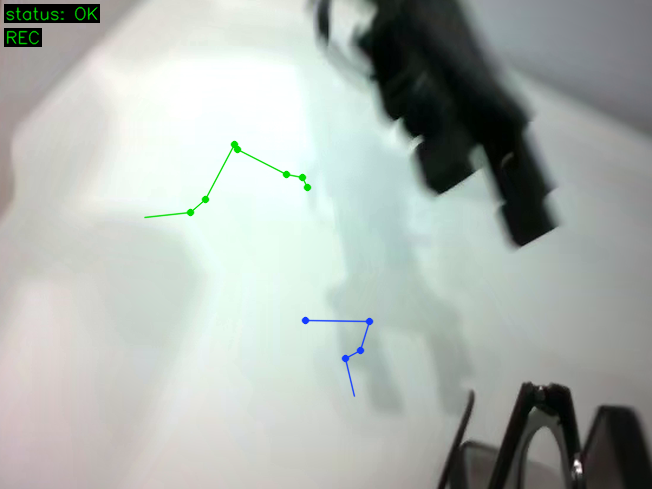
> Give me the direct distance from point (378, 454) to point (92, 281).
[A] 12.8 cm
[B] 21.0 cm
[B]
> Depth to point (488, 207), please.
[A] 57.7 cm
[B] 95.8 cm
[A]
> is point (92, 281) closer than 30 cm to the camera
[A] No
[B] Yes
[A]
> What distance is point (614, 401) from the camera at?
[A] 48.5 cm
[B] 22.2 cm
[A]
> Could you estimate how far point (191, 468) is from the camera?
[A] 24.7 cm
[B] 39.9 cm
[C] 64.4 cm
[B]
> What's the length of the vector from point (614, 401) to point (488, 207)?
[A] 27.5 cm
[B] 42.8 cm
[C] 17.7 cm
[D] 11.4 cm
[C]
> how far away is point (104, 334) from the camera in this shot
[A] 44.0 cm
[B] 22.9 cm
[A]
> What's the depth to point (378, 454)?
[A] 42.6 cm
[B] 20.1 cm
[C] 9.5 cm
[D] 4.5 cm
[A]
